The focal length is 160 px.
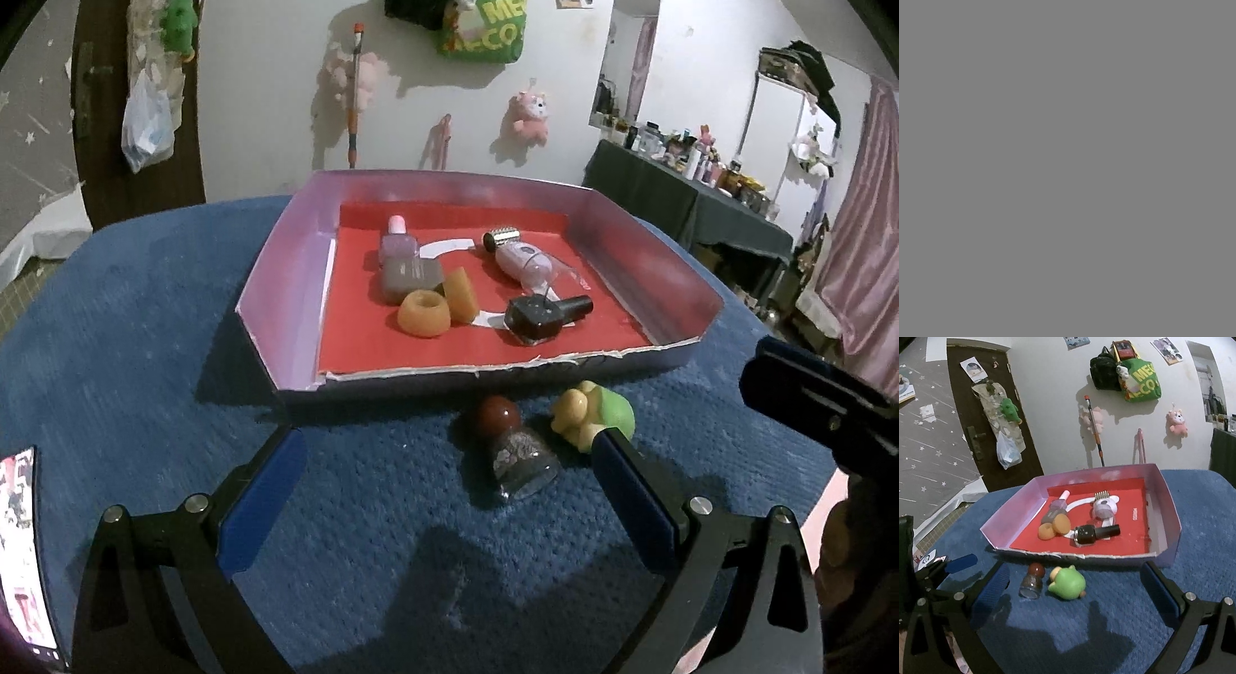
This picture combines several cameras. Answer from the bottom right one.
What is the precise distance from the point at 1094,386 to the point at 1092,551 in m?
1.430

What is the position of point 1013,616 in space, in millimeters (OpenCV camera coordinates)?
(-78, 152, 173)

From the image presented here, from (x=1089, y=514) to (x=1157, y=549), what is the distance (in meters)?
0.162

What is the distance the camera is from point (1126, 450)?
1.349 m

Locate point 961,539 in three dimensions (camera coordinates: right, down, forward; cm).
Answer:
(-33.1, 9.8, 40.9)

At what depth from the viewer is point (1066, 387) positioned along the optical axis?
1.172m

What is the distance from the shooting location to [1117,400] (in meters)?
1.114

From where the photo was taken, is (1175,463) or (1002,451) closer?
(1002,451)

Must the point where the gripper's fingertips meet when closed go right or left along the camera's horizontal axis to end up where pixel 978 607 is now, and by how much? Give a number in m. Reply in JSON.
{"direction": "left", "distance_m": 0.054}

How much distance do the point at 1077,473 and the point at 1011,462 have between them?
0.896 m

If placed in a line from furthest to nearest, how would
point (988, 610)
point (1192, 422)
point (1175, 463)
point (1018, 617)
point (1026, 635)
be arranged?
1. point (1175, 463)
2. point (1192, 422)
3. point (1018, 617)
4. point (1026, 635)
5. point (988, 610)

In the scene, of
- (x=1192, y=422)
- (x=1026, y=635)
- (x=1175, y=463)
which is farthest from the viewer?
(x=1175, y=463)

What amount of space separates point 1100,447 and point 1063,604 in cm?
130.2

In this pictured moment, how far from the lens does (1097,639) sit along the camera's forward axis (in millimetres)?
124

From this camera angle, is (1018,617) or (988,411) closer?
(1018,617)

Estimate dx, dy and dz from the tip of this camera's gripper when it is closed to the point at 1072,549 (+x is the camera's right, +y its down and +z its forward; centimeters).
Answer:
(0.1, 2.7, 12.9)

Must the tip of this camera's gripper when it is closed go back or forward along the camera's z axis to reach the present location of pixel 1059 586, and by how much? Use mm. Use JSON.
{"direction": "forward", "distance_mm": 47}

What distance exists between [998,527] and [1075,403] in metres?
1.379

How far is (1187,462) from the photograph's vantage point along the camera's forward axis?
1.169 metres

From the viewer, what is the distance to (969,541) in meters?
0.385

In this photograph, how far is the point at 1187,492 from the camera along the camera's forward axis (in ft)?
0.962

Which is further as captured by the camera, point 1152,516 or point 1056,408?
point 1056,408

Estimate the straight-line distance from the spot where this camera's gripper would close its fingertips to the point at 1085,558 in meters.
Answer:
0.071

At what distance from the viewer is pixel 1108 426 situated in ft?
4.193

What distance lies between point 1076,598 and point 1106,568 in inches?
2.33

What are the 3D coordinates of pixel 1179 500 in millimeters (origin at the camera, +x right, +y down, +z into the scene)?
(241, -16, 281)

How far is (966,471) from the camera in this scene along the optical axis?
0.817 m
